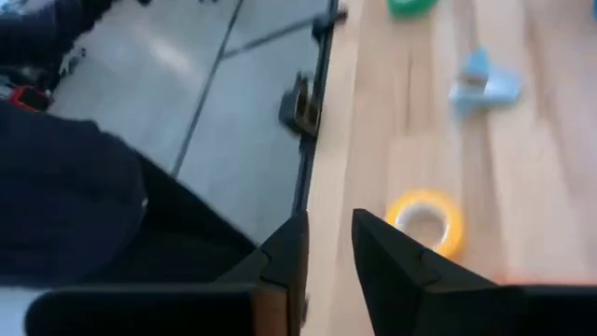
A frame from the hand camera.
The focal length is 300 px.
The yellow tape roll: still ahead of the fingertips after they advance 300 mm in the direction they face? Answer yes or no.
no
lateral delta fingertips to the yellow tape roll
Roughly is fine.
right: 89 mm
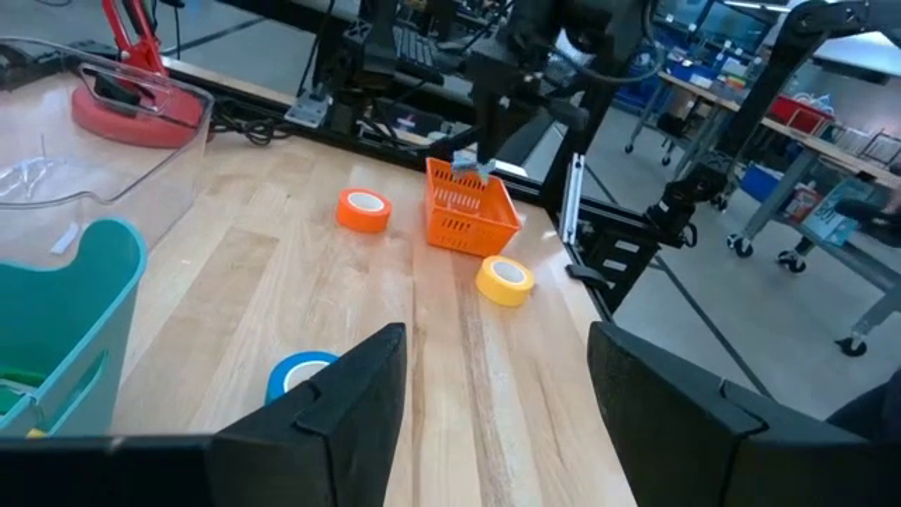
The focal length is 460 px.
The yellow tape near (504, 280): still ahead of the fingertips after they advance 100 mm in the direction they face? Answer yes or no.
yes
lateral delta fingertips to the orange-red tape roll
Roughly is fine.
left: 113 mm
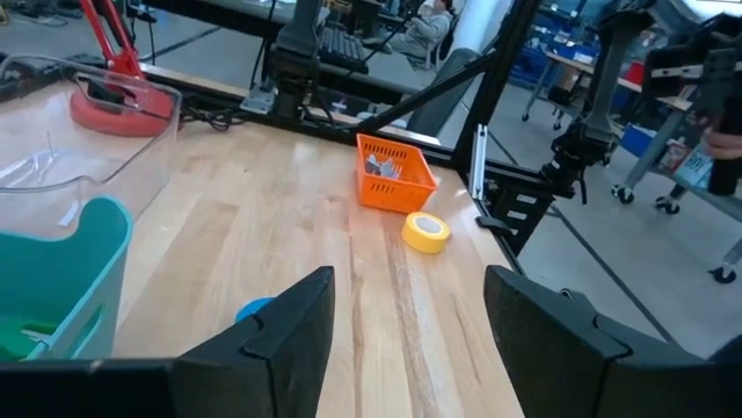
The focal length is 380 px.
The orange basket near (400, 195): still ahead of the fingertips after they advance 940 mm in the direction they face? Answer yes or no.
no
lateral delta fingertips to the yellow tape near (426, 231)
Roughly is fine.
right: 55 mm
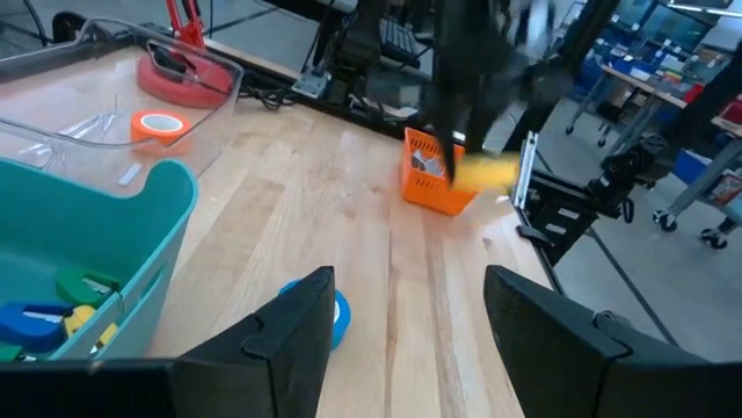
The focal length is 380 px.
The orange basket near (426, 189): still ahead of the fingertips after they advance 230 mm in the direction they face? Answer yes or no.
yes
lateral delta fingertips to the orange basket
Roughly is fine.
right: 61 mm
